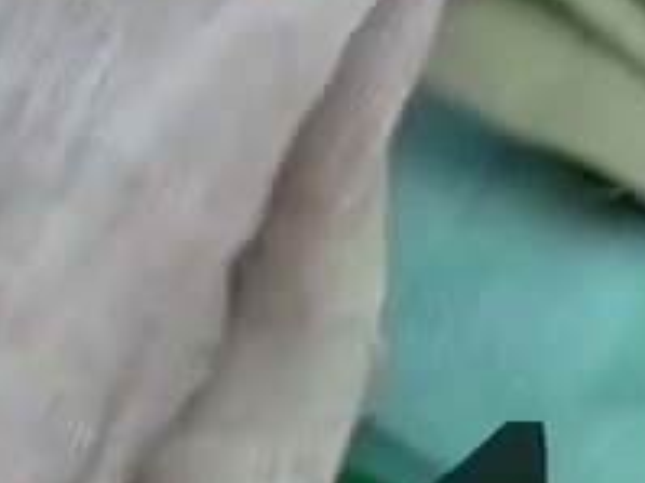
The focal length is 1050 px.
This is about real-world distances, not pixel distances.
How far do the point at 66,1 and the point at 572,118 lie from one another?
6.7 cm

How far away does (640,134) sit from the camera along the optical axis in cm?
15.2

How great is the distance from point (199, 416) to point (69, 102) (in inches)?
1.61

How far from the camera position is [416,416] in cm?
15.6

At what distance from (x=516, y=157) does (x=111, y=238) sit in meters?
0.062

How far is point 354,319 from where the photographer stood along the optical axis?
13.9 centimetres

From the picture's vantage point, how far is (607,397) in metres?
0.160

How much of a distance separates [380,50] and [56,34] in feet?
0.118

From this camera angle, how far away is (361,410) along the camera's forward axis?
0.156 meters

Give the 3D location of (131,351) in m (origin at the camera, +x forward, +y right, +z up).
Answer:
(0.125, -0.021, -0.013)

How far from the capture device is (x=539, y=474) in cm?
9.0

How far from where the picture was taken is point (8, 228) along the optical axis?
0.406 feet

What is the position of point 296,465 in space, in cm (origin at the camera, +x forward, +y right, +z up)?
(14.2, -0.3, -3.0)

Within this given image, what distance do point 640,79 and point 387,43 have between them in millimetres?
47

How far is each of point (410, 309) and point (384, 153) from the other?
0.089 ft

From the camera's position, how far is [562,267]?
15.7 cm

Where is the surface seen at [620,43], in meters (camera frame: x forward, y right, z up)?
(0.153, 0.044, 0.030)

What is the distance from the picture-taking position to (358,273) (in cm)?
13.7
